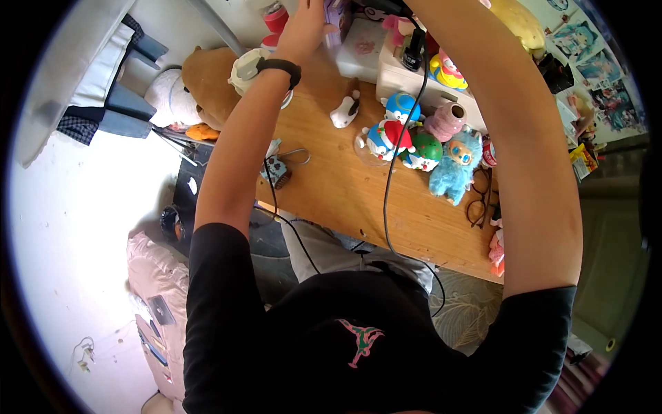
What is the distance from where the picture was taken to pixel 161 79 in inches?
27.49

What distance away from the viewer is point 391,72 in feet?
0.968

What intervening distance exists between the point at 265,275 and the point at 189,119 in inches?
40.85

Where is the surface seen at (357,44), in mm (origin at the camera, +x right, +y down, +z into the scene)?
(52, -333, 369)

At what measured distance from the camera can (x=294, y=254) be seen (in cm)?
64.2

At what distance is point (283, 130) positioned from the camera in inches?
18.19

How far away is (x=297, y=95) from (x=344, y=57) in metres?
0.144

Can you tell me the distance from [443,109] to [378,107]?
7.20 inches

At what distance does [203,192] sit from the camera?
227 millimetres

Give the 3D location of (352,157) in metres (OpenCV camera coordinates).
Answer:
(0.041, -0.087, 0.440)

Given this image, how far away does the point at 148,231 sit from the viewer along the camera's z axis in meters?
1.000

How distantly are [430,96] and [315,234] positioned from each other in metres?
0.507

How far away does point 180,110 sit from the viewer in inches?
30.75

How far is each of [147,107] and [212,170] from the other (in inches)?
33.83

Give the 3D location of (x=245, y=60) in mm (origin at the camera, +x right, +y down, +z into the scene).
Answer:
(-168, -262, 316)

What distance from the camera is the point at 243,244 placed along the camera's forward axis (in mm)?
240

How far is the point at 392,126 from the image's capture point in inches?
12.46

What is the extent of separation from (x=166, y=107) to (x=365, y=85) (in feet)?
3.360
